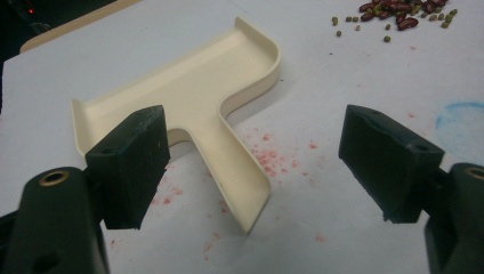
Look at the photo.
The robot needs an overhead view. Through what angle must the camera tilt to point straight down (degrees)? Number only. 37
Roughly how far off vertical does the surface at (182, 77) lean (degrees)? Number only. 89
